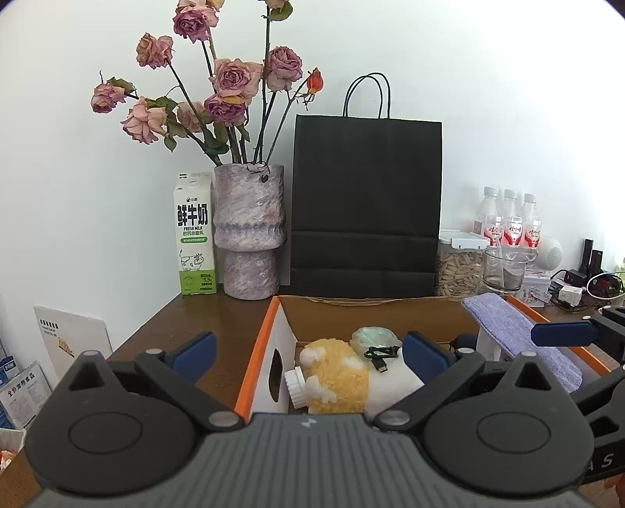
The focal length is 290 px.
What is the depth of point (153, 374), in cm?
7.4
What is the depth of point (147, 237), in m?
0.626
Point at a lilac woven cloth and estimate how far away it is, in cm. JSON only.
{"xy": [512, 332], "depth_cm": 21.1}
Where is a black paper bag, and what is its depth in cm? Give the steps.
Location: (367, 203)
Endpoints: (291, 203), (440, 213)
Size in pixels = √((440 − 291)² + (213 − 203)²) = 149 px
Physical size ≈ 25.4 cm
Distance from the camera = focal length × physical size / size in pixels = 290 × 25.4 / 149 = 49.4 cm
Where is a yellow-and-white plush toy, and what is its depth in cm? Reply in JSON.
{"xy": [340, 375], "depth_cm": 22.5}
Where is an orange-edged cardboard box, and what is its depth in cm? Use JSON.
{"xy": [256, 352], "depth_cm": 23.1}
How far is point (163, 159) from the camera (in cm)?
57.8
